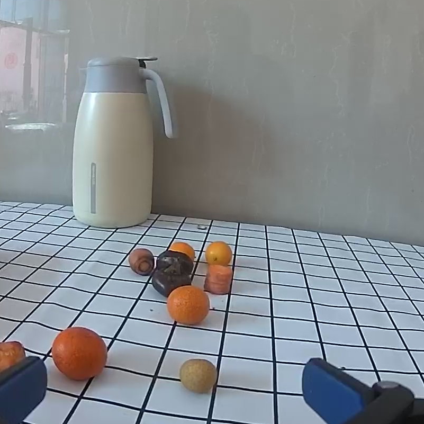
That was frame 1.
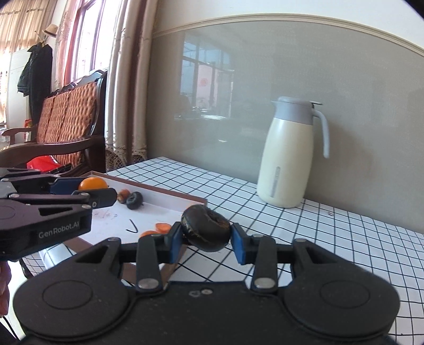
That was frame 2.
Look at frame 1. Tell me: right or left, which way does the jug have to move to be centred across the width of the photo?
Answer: right
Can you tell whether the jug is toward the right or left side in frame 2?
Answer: right
